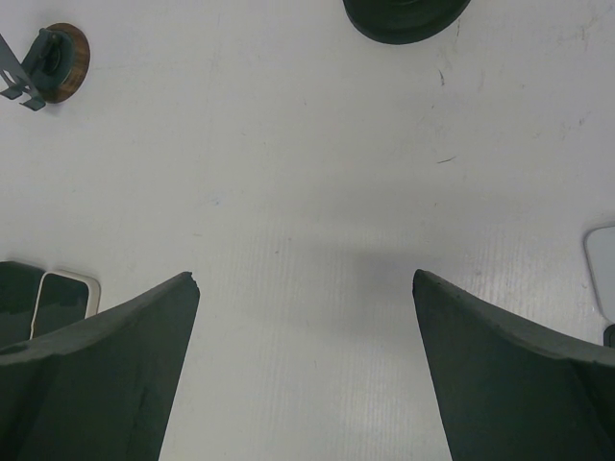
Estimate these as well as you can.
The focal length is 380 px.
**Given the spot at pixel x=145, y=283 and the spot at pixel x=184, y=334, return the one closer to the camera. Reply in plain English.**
The spot at pixel x=184, y=334 is closer.

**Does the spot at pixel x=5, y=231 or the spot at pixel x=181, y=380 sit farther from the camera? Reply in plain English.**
The spot at pixel x=5, y=231 lies farther out.

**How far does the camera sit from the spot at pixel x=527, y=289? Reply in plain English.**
About 27.2 cm.

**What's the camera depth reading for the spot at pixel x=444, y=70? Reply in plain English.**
The spot at pixel x=444, y=70 sits about 30.1 cm away.

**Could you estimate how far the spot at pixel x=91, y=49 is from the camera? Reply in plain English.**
Maybe 42.2 cm.

